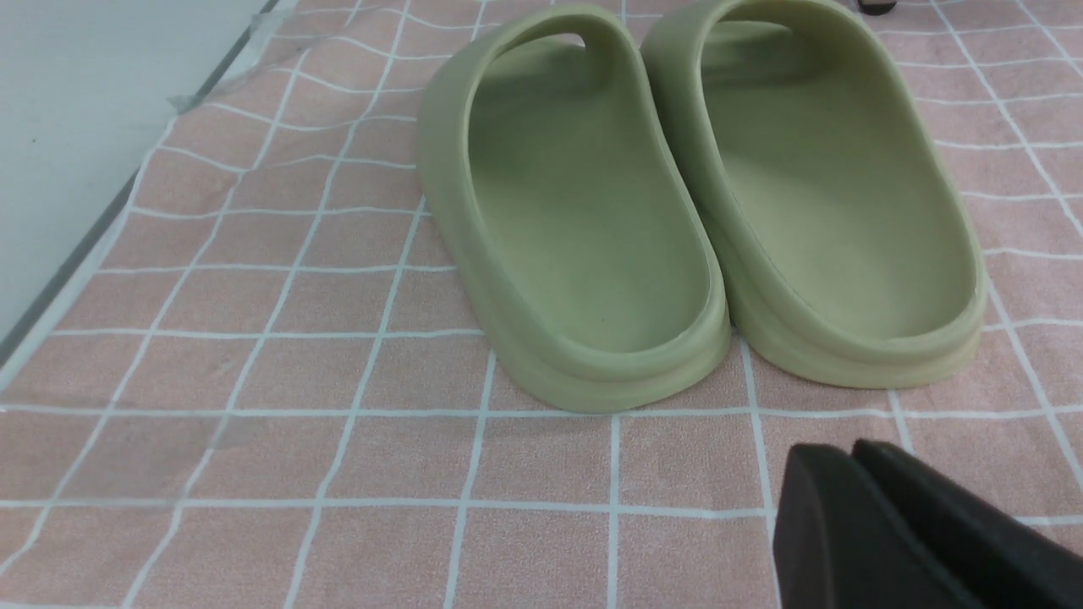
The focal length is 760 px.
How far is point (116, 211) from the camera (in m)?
0.407
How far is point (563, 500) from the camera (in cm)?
25.1
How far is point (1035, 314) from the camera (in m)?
0.288
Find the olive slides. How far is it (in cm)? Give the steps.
Position in the image: (702, 195)
Endpoints: (436, 222), (947, 176)
Size in pixels = √((947 − 436)² + (222 − 176)²) = 513 px
Actual size ≈ 20.4 cm
Depth = focal length × actual size / size in pixels = 760 × 20.4 / 513 = 30.2 cm
